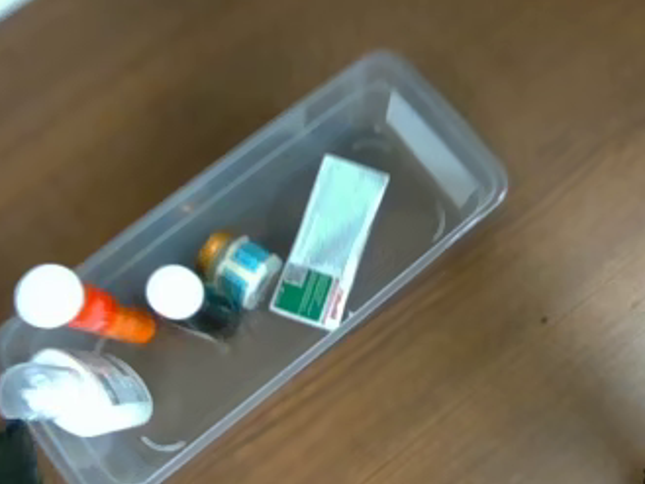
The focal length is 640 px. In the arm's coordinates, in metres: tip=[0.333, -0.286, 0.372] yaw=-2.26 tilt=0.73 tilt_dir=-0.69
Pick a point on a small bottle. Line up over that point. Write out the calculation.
Small bottle: pixel (73, 388)
Where the gripper would land: (349, 415)
Gap right in the image ≈ -0.159 m
Gap up in the image ≈ 0.014 m
Image right, in the arm's axes = (cos(yaw), sin(yaw)) = (cos(-2.26), sin(-2.26)) = (-0.636, -0.772)
Image up, in the arm's axes = (-sin(yaw), cos(yaw)) = (0.772, -0.636)
Move = gap right × image right + gap up × image up = -0.159 × (-0.636, -0.772) + 0.014 × (0.772, -0.636) = (0.112, 0.114) m
Goal = tip + move = (0.333, -0.286) + (0.112, 0.114) = (0.445, -0.172) m
Distance to move = √(0.112² + 0.114²) = 0.160 m
Lined up already (within 0.02 m)? 0.160 ≥ 0.02, so no
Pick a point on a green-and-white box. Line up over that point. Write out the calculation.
Green-and-white box: pixel (318, 275)
Where the gripper would land: (349, 415)
Gap right in the image ≈ -0.023 m
Gap up in the image ≈ 0.096 m
Image right, in the arm's axes = (cos(yaw), sin(yaw)) = (cos(-2.26), sin(-2.26)) = (-0.636, -0.772)
Image up, in the arm's axes = (-sin(yaw), cos(yaw)) = (0.772, -0.636)
Move = gap right × image right + gap up × image up = -0.023 × (-0.636, -0.772) + 0.096 × (0.772, -0.636) = (0.089, -0.043) m
Goal = tip + move = (0.333, -0.286) + (0.089, -0.043) = (0.422, -0.329) m
Distance to move = √(0.089² + (-0.043)²) = 0.099 m
Lined up already (within 0.02 m)? 0.099 ≥ 0.02, so no
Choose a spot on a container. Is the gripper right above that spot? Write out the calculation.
Container: pixel (375, 118)
Where the gripper would land: (349, 415)
Gap right in the image ≈ 0.017 m
Gap up in the image ≈ 0.221 m
Image right, in the arm's axes = (cos(yaw), sin(yaw)) = (cos(-2.26), sin(-2.26)) = (-0.636, -0.772)
Image up, in the arm's axes = (-sin(yaw), cos(yaw)) = (0.772, -0.636)
Move = gap right × image right + gap up × image up = 0.017 × (-0.636, -0.772) + 0.221 × (0.772, -0.636) = (0.160, -0.154) m
Goal = tip + move = (0.333, -0.286) + (0.160, -0.154) = (0.493, -0.440) m
Distance to move = √(0.160² + (-0.154)²) = 0.222 m
Lined up (within 0.02 m)? 0.222 ≥ 0.02, so no
